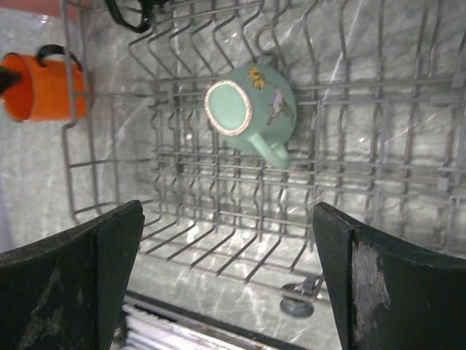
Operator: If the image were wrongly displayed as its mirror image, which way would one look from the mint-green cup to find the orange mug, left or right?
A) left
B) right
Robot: B) right
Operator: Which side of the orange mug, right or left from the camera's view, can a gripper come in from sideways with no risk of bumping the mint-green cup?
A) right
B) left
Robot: B) left
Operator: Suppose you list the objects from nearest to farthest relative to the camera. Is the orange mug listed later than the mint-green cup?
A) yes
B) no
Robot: A) yes
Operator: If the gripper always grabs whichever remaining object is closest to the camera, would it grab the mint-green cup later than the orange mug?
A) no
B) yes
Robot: A) no
